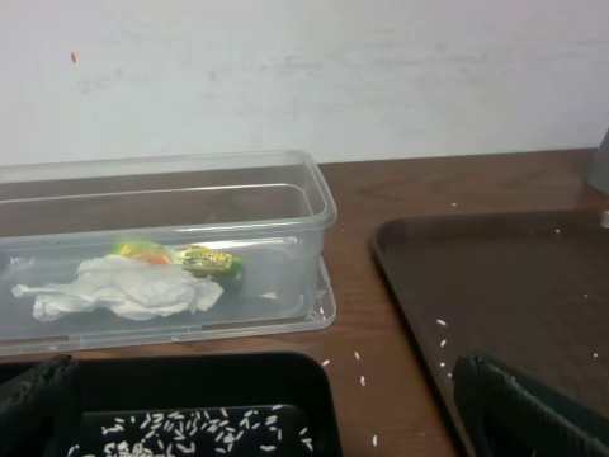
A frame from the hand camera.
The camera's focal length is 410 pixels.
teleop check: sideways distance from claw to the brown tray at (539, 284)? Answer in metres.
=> 0.243 m right
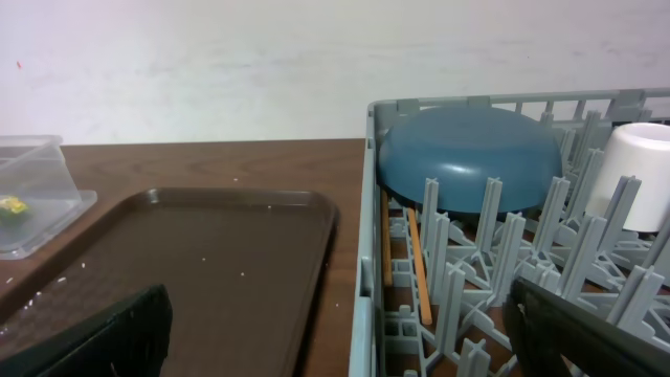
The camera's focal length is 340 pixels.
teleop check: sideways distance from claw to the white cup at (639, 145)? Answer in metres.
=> 0.267 m right
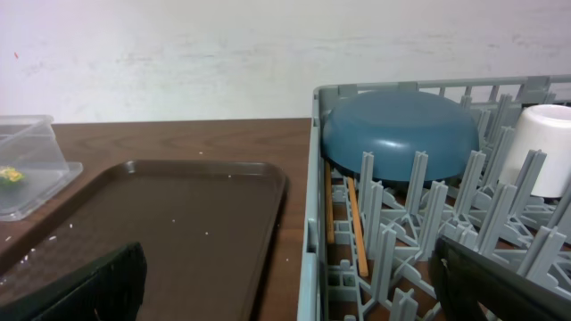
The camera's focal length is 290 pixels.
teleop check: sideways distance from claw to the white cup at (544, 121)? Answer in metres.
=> 0.268 m right
